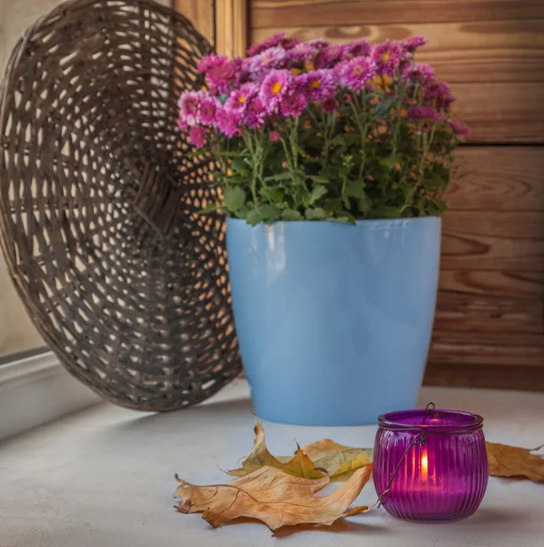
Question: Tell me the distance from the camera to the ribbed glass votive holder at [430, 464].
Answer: 83.1 centimetres

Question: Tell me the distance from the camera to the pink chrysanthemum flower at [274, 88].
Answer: 101.3 centimetres

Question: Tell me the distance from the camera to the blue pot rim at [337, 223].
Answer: 104.6 centimetres

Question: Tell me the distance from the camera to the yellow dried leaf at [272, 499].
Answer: 85.2 centimetres

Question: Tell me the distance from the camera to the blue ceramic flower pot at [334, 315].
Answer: 105.9 centimetres

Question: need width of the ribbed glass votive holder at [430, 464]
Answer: 7.6 centimetres

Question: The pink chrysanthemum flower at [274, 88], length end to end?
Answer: 3.2 centimetres

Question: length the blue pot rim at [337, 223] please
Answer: 17.2 centimetres

